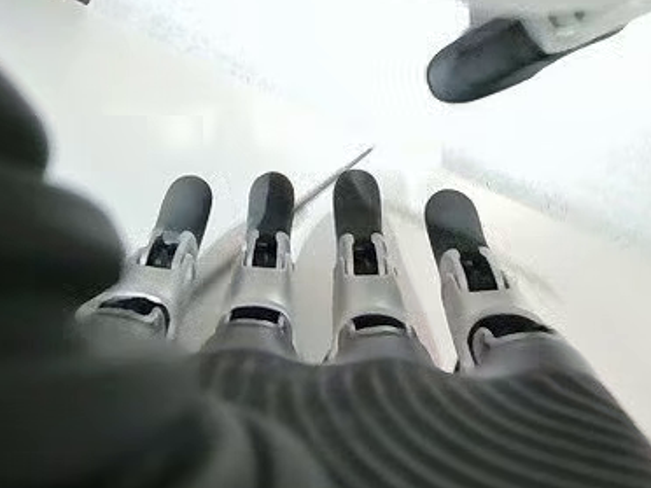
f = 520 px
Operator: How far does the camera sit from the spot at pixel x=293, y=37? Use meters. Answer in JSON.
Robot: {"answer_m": 0.528}
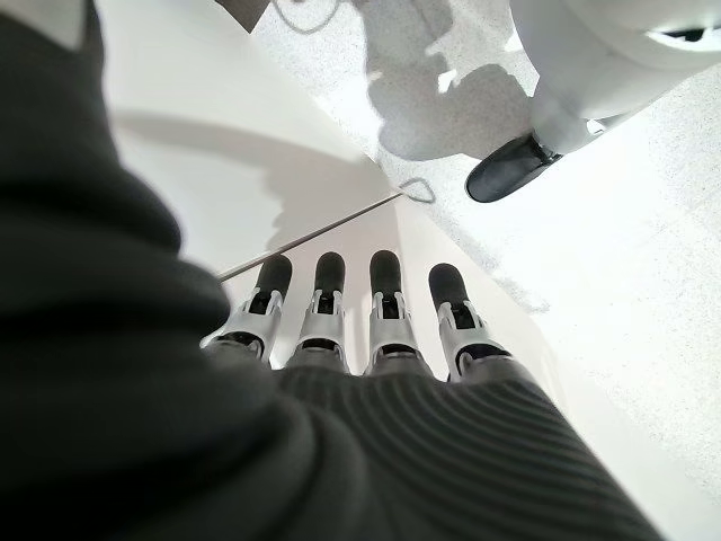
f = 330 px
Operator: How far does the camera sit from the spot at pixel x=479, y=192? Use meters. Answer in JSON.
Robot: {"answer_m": 0.501}
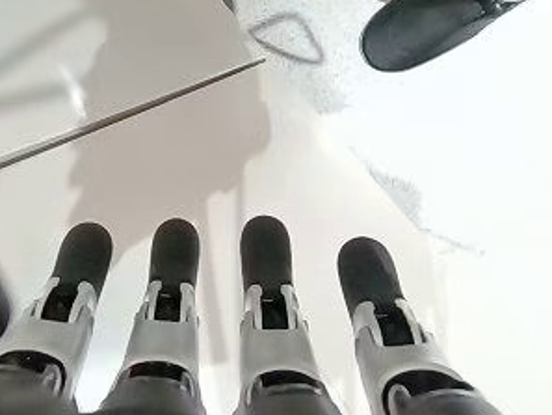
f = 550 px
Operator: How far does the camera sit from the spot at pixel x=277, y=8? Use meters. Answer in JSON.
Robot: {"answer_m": 0.545}
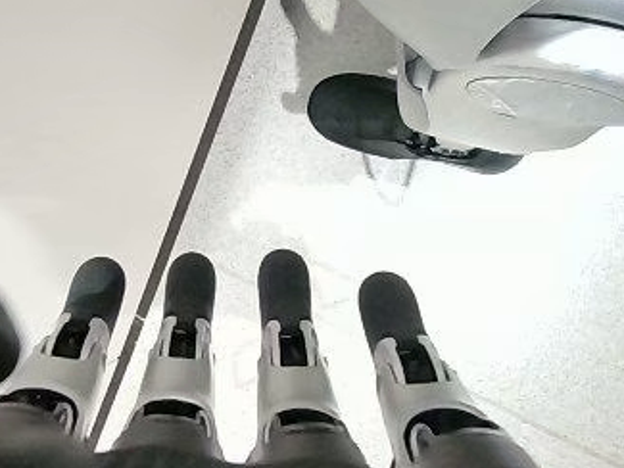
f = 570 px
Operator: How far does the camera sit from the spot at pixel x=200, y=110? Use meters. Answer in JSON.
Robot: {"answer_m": 0.468}
